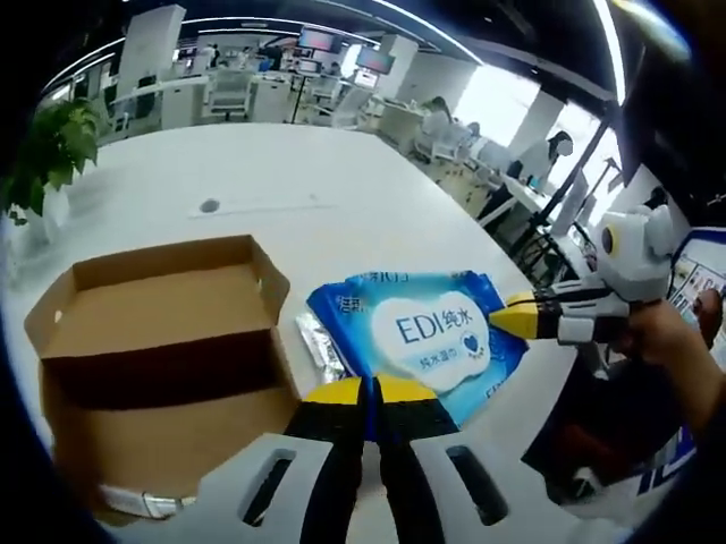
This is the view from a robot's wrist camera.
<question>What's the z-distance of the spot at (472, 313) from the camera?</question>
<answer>7.4 inches.</answer>
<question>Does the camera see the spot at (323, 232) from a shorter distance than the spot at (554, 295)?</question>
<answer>No.</answer>
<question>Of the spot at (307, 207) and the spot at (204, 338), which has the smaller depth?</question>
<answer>The spot at (204, 338).</answer>
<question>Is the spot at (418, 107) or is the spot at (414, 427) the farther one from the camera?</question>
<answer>The spot at (418, 107).</answer>
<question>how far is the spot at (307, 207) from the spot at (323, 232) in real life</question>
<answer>3.1 inches.</answer>
